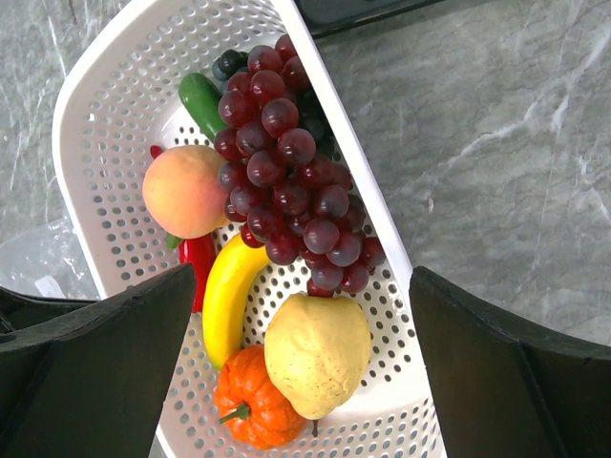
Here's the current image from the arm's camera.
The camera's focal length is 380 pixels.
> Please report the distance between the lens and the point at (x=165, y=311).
0.121 meters.
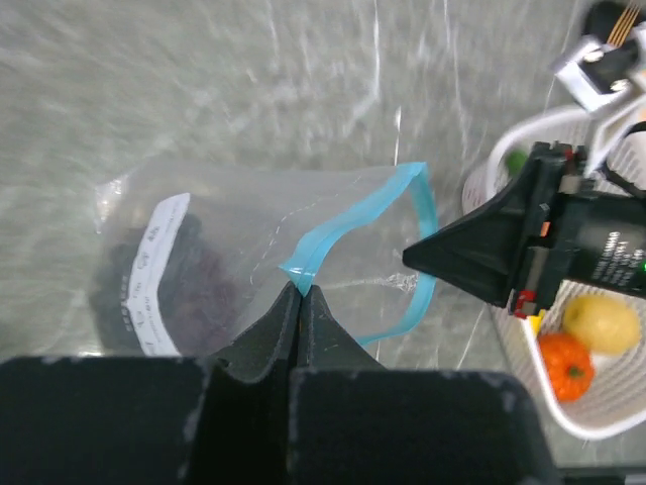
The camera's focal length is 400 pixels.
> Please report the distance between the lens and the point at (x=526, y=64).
0.527 meters.
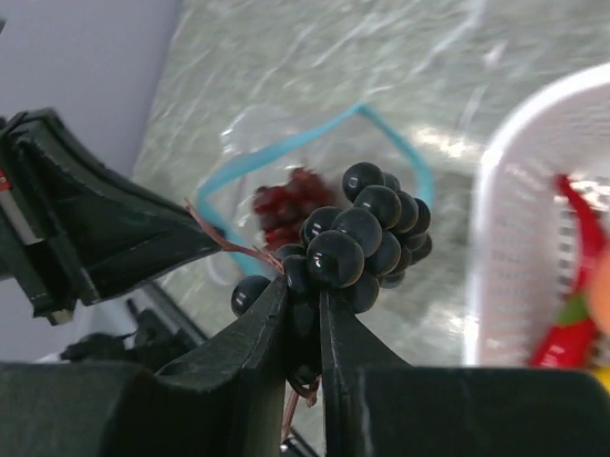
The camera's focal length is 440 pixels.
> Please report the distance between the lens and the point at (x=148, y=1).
0.668 meters.
